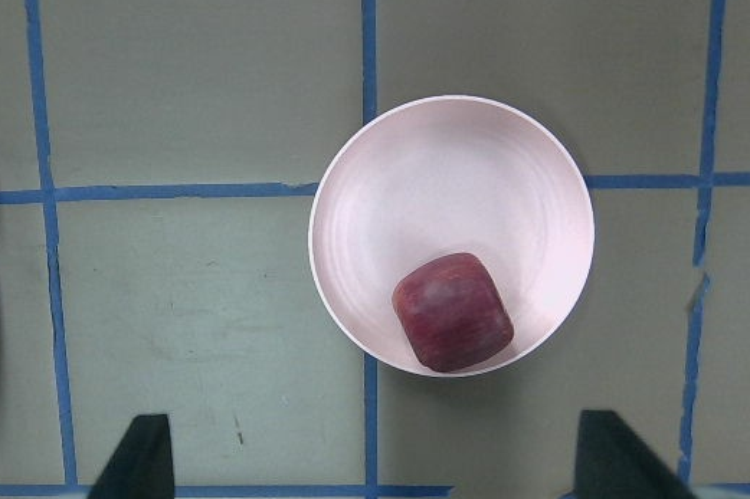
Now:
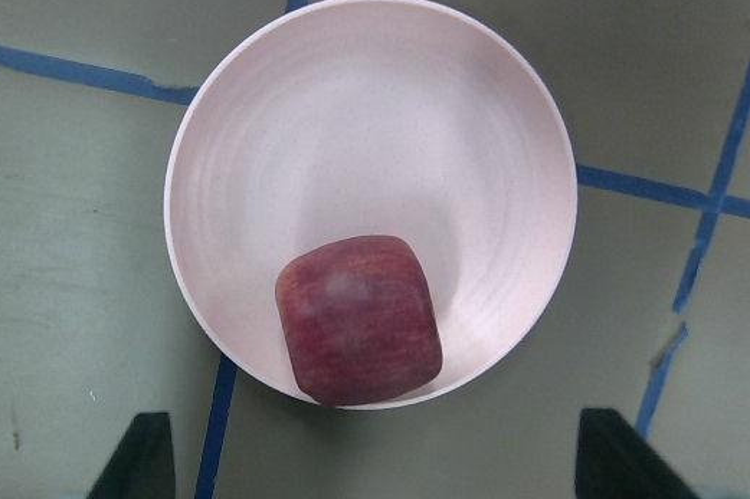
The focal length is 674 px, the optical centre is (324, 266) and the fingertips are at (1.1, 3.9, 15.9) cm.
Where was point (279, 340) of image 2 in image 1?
[402, 335]
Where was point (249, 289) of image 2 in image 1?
[375, 307]
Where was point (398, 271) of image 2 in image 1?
[469, 273]
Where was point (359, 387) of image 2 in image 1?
[459, 353]
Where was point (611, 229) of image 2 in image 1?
[629, 216]
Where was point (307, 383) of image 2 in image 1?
[424, 357]
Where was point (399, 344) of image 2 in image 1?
[479, 320]
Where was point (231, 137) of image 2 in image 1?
[343, 209]
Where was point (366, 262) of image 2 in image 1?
[447, 272]
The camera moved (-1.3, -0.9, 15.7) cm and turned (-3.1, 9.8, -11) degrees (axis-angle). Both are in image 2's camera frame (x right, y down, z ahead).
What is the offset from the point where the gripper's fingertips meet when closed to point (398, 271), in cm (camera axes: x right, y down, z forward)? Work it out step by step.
Match in image 1: (469, 273)
Lens distortion: small
Without the rotation = (469, 273) rotated by (3.1, -9.8, 11) degrees = (352, 253)
Parallax in x = 352 − 398 = -46 px
Pixels from centre = 352 − 324 = 28 px
Depth = (focal length × move right − pixels from centre × move ahead) / parallax = (674 × (-1.3) − 28 × 15.7) / (-46) = (-876.2 − 439.6) / (-46) = -1315.8 / (-46) = 28.6 cm
Right of the camera = (x − centre x) × depth / focal length = (398 − 324) × 28.6 / 674 = 3.1 cm
Down from the camera = (y − centre y) × depth / focal length = (271 − 266) × 28.6 / 674 = 0.2 cm
Offset = (right, down, depth) − fingertips = (3.1, 0.2, 28.6) − (1.1, 3.9, 15.9) = (2.0, -3.7, 12.7) cm
Between the fingers? no
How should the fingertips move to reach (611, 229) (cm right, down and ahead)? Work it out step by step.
Match in image 1: (629, 216)
Lens distortion: small
Without the rotation = (629, 216) rotated by (3.1, -9.8, 11) degrees = (507, 229)
Parallax in x = 507 − 611 = -104 px
Pixels from centre = 507 − 324 = 183 px
Depth = (focal length × move right − pixels from centre × move ahead) / parallax = (674 × (-1.3) − 183 × 15.7) / (-104) = (-876.2 − 2873.1) / (-104) = -3749.3 / (-104) = 36.1 cm
Right of the camera = (x − centre x) × depth / focal length = (611 − 324) × 36.1 / 674 = 15.4 cm
Down from the camera = (y − centre y) × depth / focal length = (229 − 266) × 36.1 / 674 = -2.0 cm
Offset = (right, down, depth) − fingertips = (15.4, -2.0, 36.1) − (1.1, 3.9, 15.9) = (14.3, -5.9, 20.2) cm
Between the fingers? no
